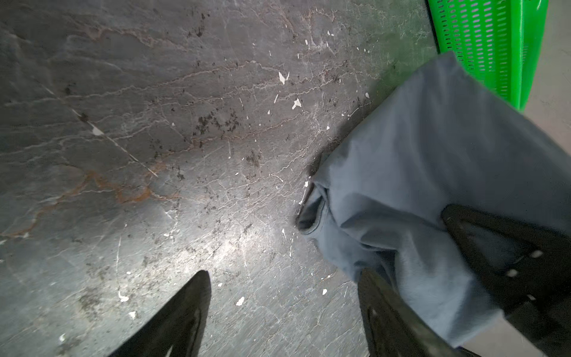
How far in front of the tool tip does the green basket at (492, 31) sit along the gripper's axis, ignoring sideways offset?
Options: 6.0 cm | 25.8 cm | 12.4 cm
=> 25.8 cm
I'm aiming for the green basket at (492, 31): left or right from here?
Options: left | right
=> right
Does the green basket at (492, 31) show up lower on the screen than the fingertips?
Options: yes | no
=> no
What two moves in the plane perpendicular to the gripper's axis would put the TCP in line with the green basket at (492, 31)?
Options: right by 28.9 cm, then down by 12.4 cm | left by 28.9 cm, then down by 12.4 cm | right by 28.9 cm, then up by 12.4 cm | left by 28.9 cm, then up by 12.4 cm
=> right by 28.9 cm, then up by 12.4 cm
